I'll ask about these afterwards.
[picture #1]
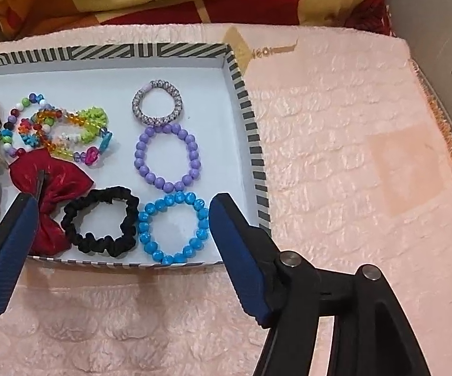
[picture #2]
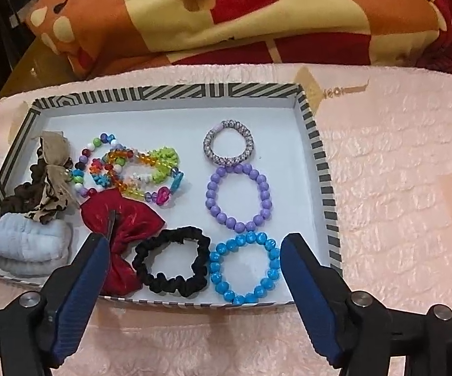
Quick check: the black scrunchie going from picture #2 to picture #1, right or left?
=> Left.
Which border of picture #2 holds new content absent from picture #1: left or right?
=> Left.
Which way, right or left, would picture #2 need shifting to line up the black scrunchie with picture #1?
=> Left.
